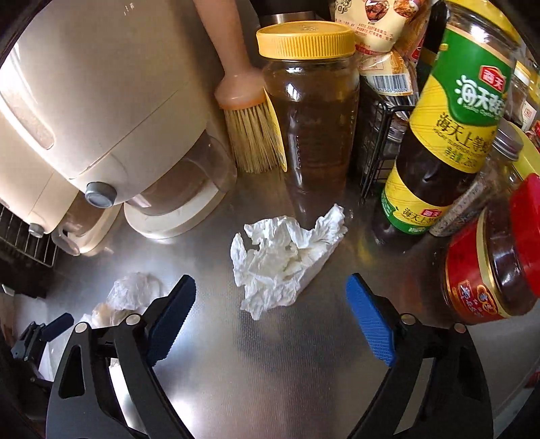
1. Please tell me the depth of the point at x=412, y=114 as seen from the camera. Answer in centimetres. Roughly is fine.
8cm
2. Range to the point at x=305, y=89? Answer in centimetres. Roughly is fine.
10cm
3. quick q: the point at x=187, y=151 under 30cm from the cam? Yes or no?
yes
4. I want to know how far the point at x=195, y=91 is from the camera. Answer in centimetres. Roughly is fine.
12cm
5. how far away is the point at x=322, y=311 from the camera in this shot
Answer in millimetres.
142mm
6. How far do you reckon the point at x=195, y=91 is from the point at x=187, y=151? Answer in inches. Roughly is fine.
2in
